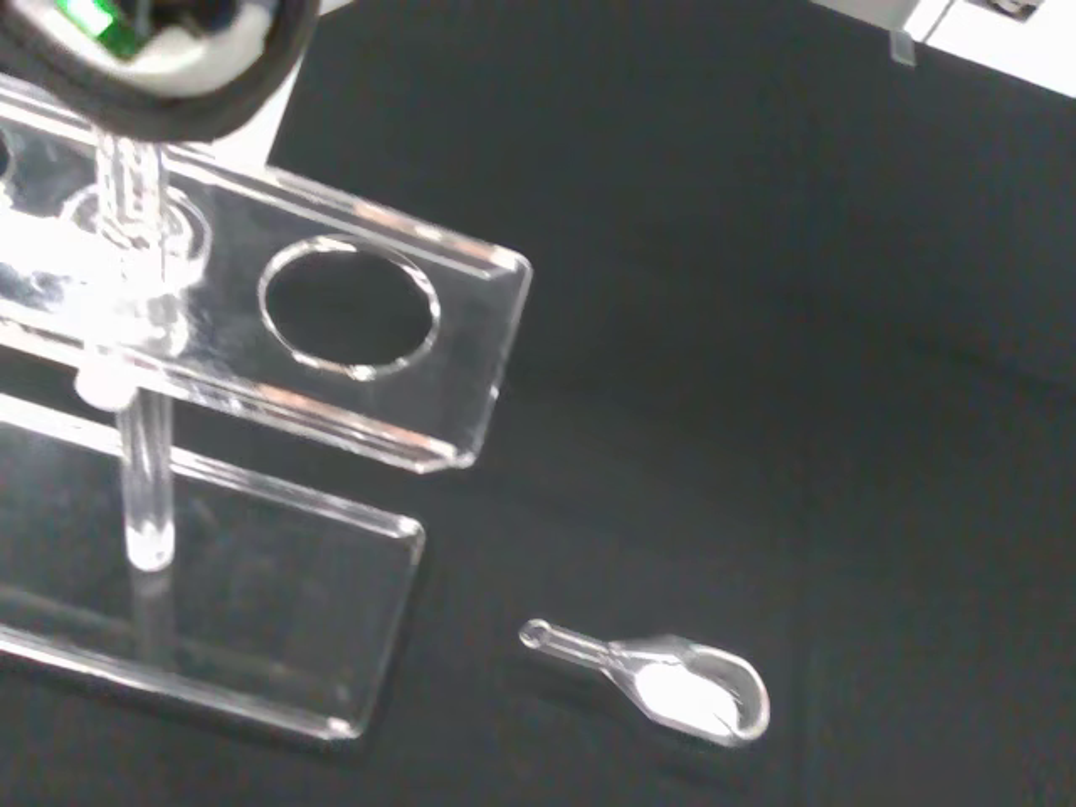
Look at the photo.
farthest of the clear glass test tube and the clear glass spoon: clear glass spoon
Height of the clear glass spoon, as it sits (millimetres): 20
